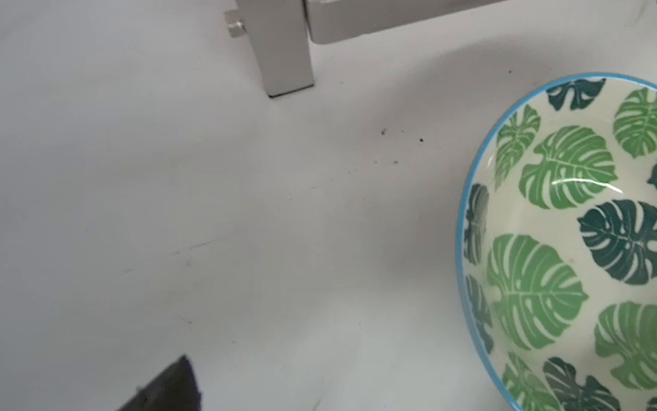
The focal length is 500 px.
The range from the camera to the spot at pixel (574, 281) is 0.201 meters.
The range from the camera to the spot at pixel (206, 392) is 0.212 meters.
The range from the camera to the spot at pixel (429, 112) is 0.222 meters.
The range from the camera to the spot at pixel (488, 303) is 0.175 meters.
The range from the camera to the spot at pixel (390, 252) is 0.215 meters.
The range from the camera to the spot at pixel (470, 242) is 0.164 meters.
